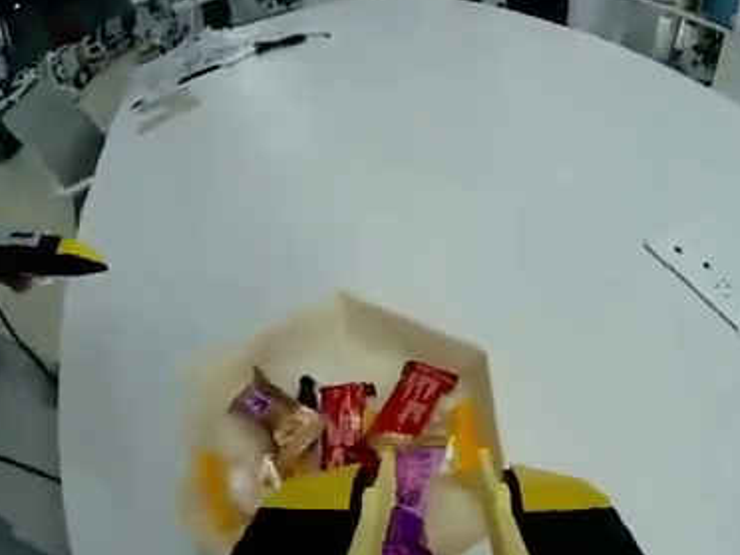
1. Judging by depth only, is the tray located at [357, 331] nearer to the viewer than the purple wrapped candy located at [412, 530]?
no
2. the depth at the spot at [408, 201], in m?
Relative to the camera, the spot at [408, 201] sits at a depth of 0.431 metres.
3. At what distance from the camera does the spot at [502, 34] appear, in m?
In this image, the depth of the spot at [502, 34] is roughly 0.875 metres.
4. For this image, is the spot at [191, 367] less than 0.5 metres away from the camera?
yes
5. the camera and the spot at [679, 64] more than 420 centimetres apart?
no
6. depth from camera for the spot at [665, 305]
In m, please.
The range from the camera to the spot at [665, 305] is 0.292 metres.
